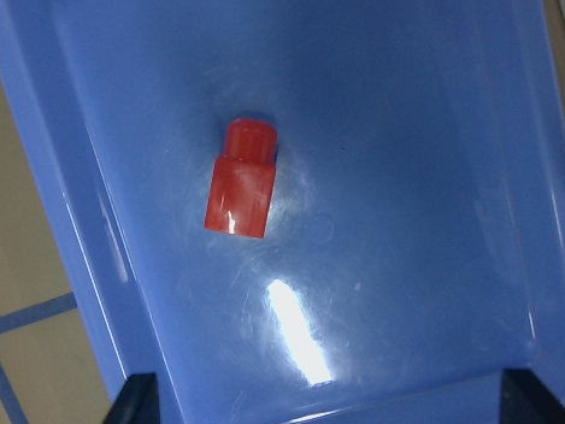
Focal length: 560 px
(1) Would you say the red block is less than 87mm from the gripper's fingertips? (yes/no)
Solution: No.
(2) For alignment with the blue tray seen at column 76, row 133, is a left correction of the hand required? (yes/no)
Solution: Yes.
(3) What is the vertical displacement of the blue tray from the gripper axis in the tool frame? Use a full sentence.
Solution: To line the gripper up with the blue tray in its own frame, it must move 68mm up.
